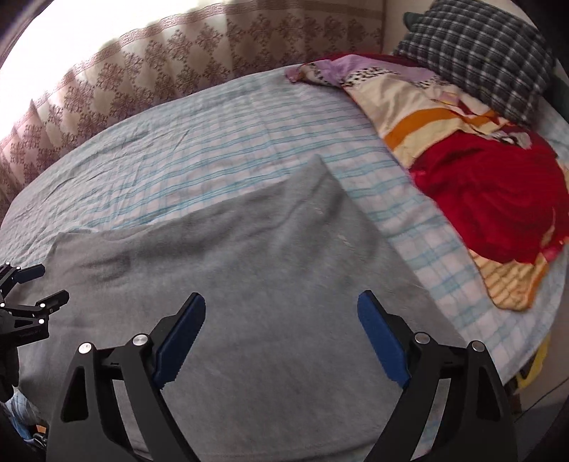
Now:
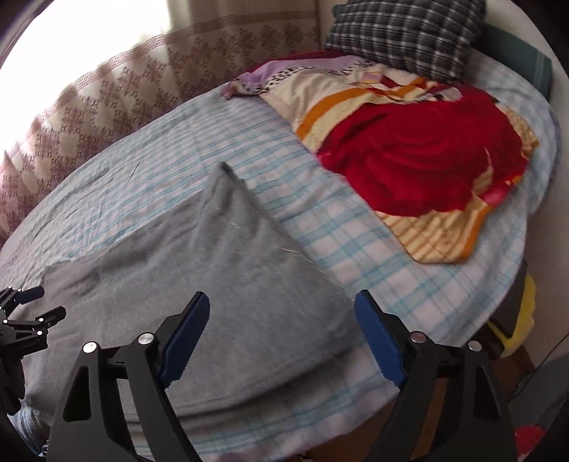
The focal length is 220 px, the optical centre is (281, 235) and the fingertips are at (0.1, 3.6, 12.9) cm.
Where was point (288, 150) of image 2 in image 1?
[376, 157]
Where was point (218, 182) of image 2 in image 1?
[323, 181]
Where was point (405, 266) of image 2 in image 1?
[489, 309]
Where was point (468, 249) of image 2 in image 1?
[530, 300]
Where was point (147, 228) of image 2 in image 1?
[206, 214]
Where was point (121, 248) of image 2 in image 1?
[168, 233]
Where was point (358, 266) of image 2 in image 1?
[456, 304]
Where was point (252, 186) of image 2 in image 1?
[341, 189]
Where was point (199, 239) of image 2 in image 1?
[291, 246]
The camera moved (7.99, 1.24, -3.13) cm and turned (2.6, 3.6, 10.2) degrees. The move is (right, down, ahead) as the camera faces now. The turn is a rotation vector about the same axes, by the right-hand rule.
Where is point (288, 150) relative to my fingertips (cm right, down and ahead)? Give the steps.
Match in image 1: (376, 157)
Lens distortion: too large to triangulate
Estimated depth ≈ 30.2 cm
Right of the camera ≈ 0.9 cm
Down from the camera ≈ -12.3 cm
From the fingertips = (right, down, depth) - fingertips = (0.9, -12.3, 30.2) - (0.1, 3.6, 12.9) = (0.8, -15.9, 17.3) cm
Between the fingers? no
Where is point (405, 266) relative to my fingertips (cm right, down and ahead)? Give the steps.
Match in image 1: (489, 309)
Lens distortion: too large to triangulate
Estimated depth ≈ 15.5 cm
Right of the camera ≈ 9.9 cm
Down from the camera ≈ 2.5 cm
From the fingertips = (right, down, depth) - fingertips = (9.9, 2.5, 15.5) - (0.1, 3.6, 12.9) = (9.8, -1.1, 2.6) cm
Between the fingers? no
